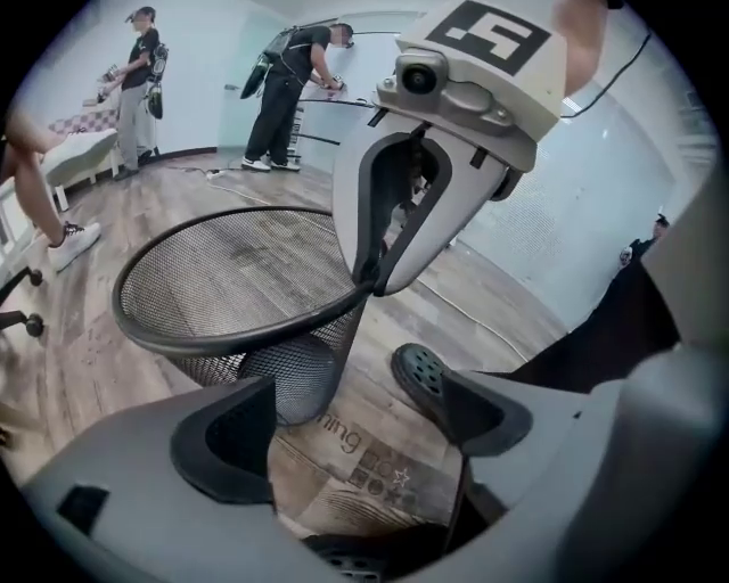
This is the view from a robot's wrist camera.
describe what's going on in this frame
A wide fisheye view of a room with wood-look flooring, with a second gripper closed on the rim of a black mesh wastebasket. The camera's own gripper jaws are open at the bottom of the frame. Two people in dark tops and caps stand in the background wearing packs, and other people are partly visible at the sides.

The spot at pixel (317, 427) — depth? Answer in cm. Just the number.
26.1

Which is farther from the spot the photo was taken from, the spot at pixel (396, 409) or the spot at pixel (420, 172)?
spot at pixel (396, 409)

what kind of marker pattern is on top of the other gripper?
Black and white square fiducial-style marker

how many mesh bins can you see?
There is one mesh bin.

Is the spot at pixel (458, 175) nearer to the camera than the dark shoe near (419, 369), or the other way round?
spot at pixel (458, 175)

